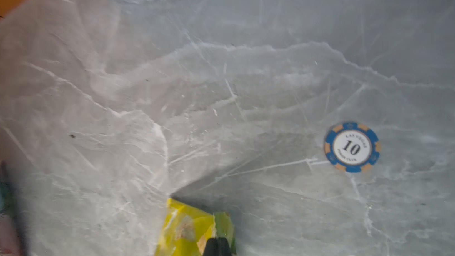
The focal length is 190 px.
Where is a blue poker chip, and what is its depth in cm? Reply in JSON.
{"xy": [351, 141], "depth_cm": 16.2}
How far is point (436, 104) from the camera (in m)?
0.15
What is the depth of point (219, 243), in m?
0.09
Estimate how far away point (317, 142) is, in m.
0.17
